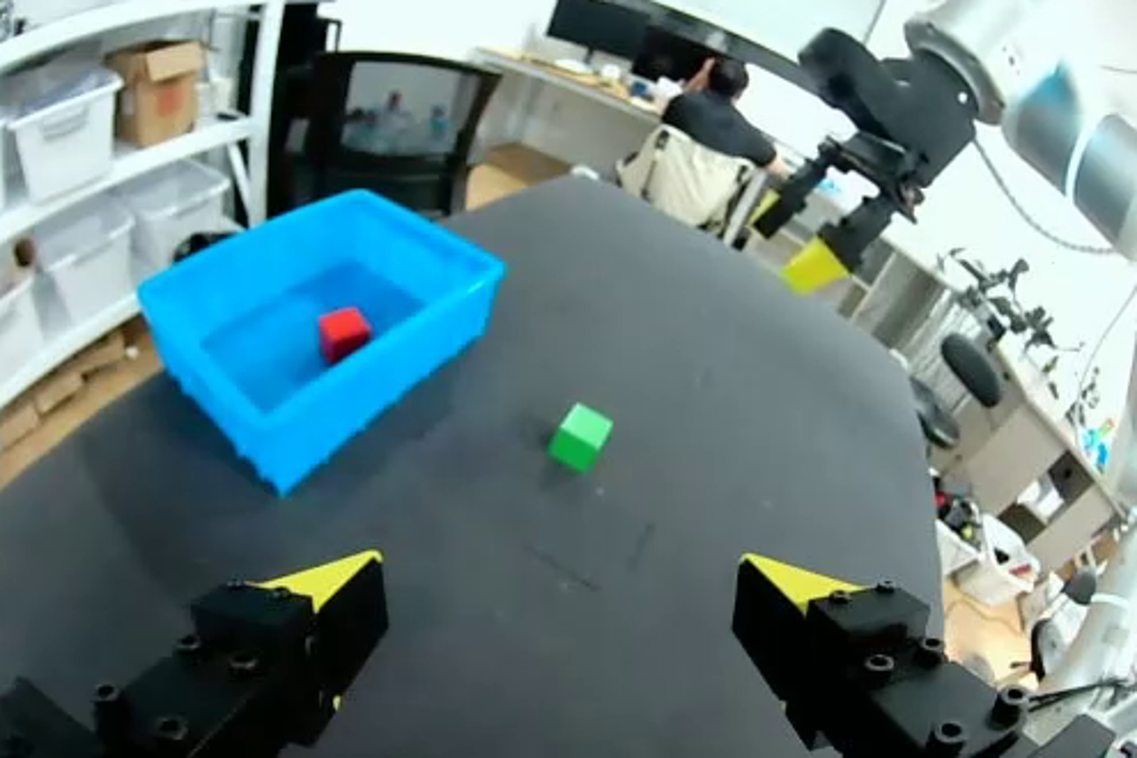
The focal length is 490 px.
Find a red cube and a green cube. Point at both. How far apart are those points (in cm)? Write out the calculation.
Red cube: at (345, 329), depth ≈ 31.4 cm
Green cube: at (582, 435), depth ≈ 32.1 cm
Offset in the image plane ≈ 17.9 cm
Depth offset = 32.1 - 31.4 = 0.7 cm
Distance = √(offset in the image plane² + depth offset²) = √(17.9² + 0.7²) = 17.9 cm
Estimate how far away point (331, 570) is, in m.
0.091
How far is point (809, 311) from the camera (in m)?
0.714
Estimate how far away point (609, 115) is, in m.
2.812
